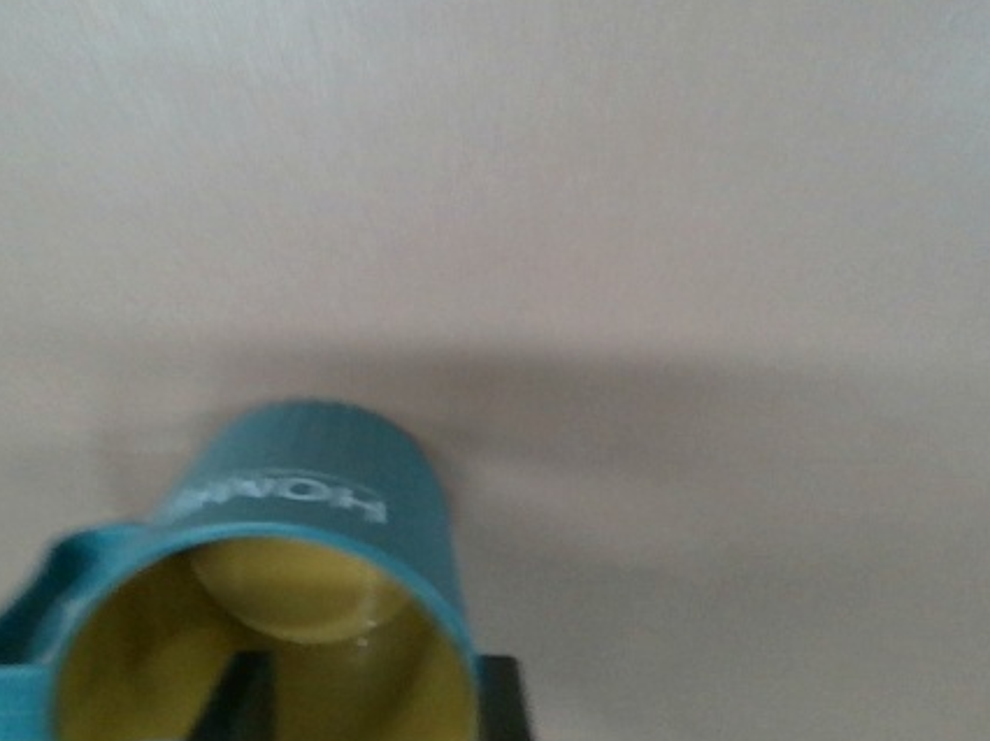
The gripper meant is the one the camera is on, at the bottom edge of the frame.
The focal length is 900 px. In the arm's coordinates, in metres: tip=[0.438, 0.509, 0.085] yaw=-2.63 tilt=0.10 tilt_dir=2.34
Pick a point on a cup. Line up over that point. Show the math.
Cup: pixel (347, 626)
Going straight down, the gripper lands at: (387, 517)
Gap right in the image: about -0.011 m
Gap up in the image: about -0.025 m
Image right, in the arm's axes = (cos(yaw), sin(yaw)) = (cos(-2.63), sin(-2.63)) = (-0.872, -0.490)
Image up, in the arm's axes = (-sin(yaw), cos(yaw)) = (0.490, -0.872)
Move = gap right * image right + gap up * image up = -0.011 * (-0.872, -0.490) + (-0.025) * (0.490, -0.872) = (-0.003, 0.027) m
New position = tip + move = (0.438, 0.509) + (-0.003, 0.027) = (0.435, 0.536) m
Distance to move = sqrt((-0.003)^2 + 0.027^2) = 0.027 m
Already lined up (within 0.02 m)? 0.027 >= 0.02, so no
